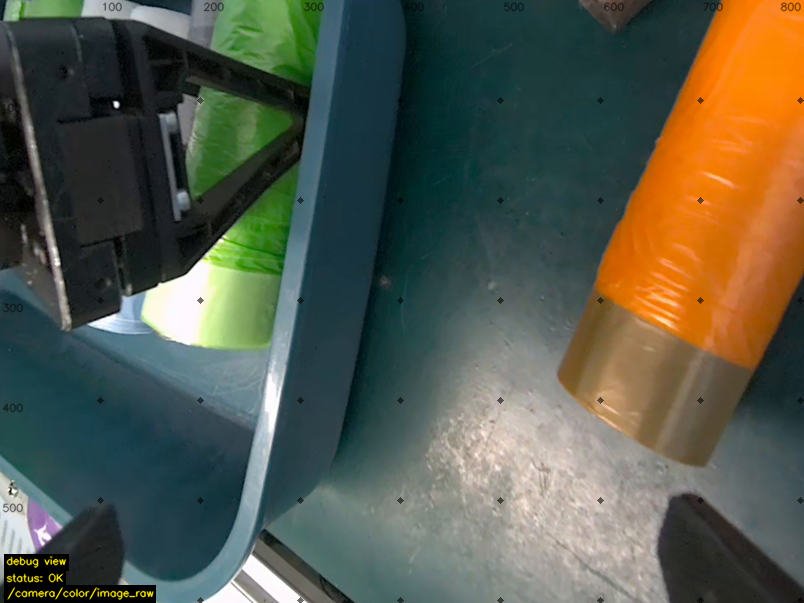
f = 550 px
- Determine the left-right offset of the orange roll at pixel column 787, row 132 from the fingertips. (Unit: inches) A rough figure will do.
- 4 inches right
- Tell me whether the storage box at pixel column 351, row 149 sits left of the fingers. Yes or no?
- Yes
